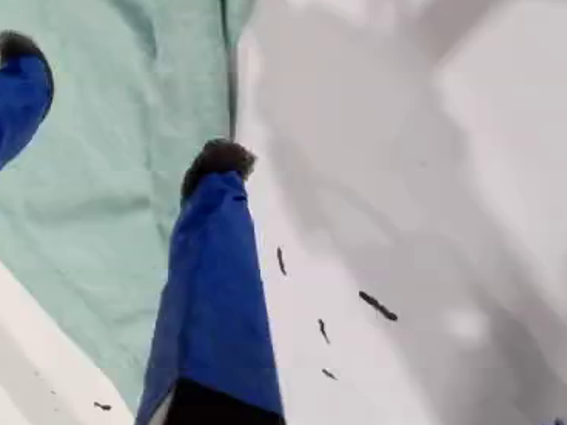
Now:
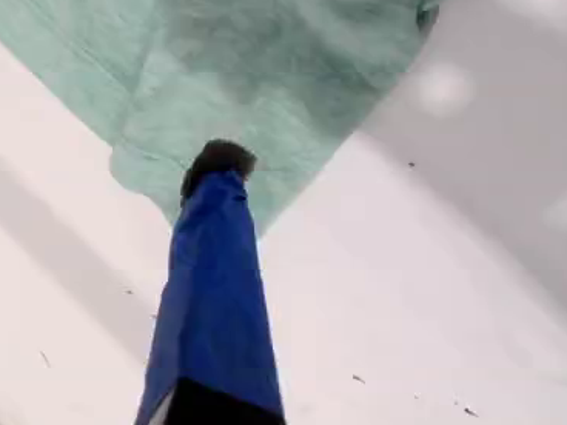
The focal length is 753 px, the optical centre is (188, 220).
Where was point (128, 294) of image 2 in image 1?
[34, 345]
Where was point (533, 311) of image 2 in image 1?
[276, 312]
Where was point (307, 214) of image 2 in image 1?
[140, 256]
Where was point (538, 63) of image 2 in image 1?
[245, 134]
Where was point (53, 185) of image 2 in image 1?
out of view
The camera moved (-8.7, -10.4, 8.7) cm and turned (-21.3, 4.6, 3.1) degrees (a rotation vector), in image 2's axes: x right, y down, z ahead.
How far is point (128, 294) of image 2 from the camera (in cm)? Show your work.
Match in image 1: (34, 345)
Lens distortion: small
With the camera's turn undone = (34, 345) rotated by (21.3, -4.6, -3.1) degrees = (-32, 72)
Shift in y = 72 - 294 = -222 px
Pixels from centre = 72 - 220 = -148 px
Depth = (focal length * move down - pixels from centre * move ahead) / shift = (753 * (-10.4) - (-148) * 8.7) / (-222) = (-7831.2 - (-1287.6)) / (-222) = -6543.6 / (-222) = 29.5 cm
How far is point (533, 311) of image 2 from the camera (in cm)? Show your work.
Match in image 1: (276, 312)
Lens distortion: small
With the camera's turn undone = (276, 312) rotated by (21.3, -4.6, -3.1) degrees = (213, 24)
Shift in x = 213 - 533 = -320 px
Pixels from centre = 213 - 188 = 25 px
Depth = (focal length * move right - pixels from centre * move ahead) / shift = (753 * (-8.7) - 25 * 8.7) / (-320) = (-6551.1 - 217.5) / (-320) = -6768.6 / (-320) = 21.2 cm
